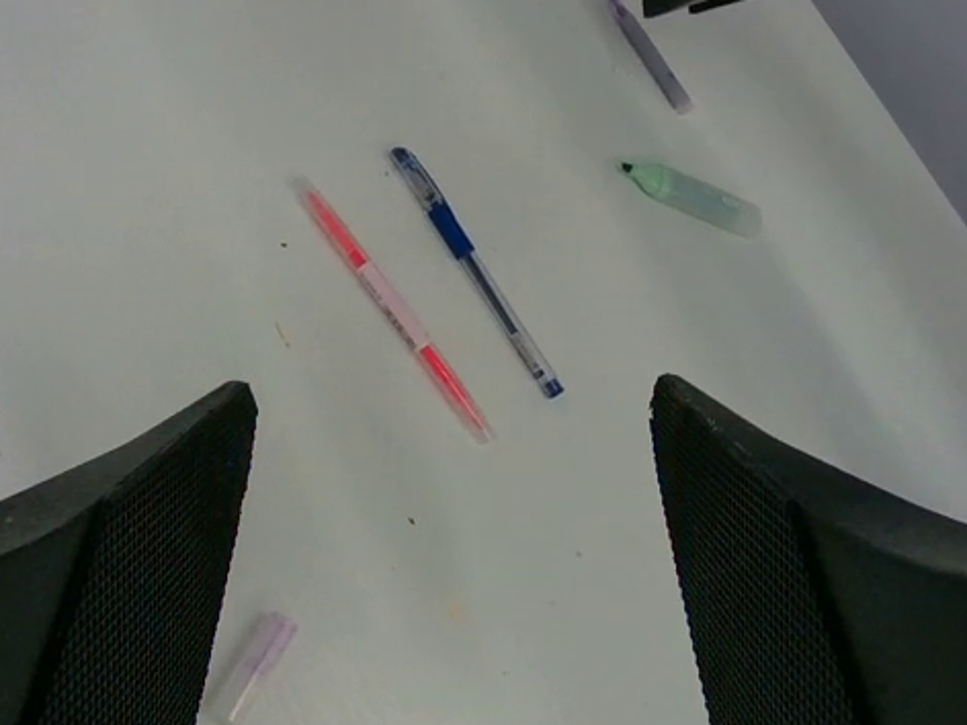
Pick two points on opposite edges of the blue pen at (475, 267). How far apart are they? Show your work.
Real size ≈ 15.1 cm
Endpoints: (398, 148), (557, 394)
Size in the image = √((557 − 398)² + (394 − 148)²) = 293 px
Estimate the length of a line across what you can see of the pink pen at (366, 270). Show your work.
Real size ≈ 15.4 cm
Endpoints: (300, 180), (491, 439)
Size in the image = √((491 − 300)² + (439 − 180)²) = 322 px
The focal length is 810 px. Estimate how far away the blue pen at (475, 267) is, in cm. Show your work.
Depth = focal length × real size / size in the image = 810 × 15.1 / 293 = 41.7 cm
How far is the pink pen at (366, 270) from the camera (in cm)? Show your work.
Depth = focal length × real size / size in the image = 810 × 15.4 / 322 = 38.7 cm
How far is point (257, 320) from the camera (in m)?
0.35
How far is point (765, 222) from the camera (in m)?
0.54
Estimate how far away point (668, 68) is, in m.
0.55
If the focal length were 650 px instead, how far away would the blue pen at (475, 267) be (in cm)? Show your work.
Depth = focal length × real size / size in the image = 650 × 15.1 / 293 = 33.5 cm
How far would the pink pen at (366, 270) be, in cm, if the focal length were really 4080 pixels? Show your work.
Depth = focal length × real size / size in the image = 4080 × 15.4 / 322 = 195.1 cm
